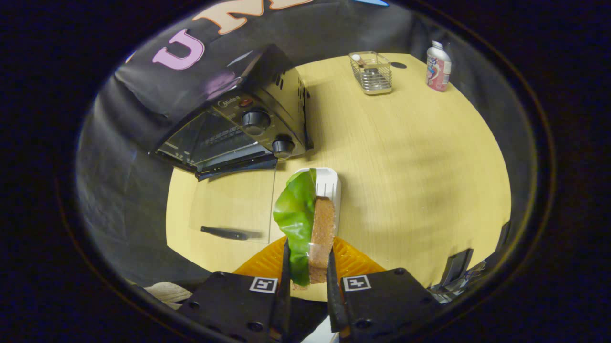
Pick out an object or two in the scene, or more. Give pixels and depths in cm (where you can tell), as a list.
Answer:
- bottle (438,66)
- toaster oven (248,119): 17.0 cm
- small wire basket (371,72)
- white tray (329,183)
- worktop (405,162): 22.8 cm
- sandwich (308,228): 10.8 cm

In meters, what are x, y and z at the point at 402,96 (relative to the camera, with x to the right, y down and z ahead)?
(0.216, -0.217, 0.266)

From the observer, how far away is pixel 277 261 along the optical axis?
9.5cm

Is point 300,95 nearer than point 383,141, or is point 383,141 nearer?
point 383,141

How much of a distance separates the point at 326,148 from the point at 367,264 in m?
0.245

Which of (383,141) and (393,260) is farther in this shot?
(383,141)

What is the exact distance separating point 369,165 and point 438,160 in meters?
0.135

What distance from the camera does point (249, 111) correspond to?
16.6 cm

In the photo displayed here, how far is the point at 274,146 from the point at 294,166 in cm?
7.6

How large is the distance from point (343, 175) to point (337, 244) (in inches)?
6.51

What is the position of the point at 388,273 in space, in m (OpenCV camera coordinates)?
(0.046, 0.063, 0.065)

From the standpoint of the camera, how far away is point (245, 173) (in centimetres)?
34.8

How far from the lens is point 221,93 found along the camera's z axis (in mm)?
136

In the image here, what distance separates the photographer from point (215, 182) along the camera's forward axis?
1.250ft

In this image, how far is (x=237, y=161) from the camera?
0.317 m

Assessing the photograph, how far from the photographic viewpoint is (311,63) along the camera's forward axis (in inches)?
17.48

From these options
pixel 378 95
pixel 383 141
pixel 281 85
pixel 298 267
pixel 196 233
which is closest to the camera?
pixel 298 267

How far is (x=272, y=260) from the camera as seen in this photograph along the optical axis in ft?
0.314
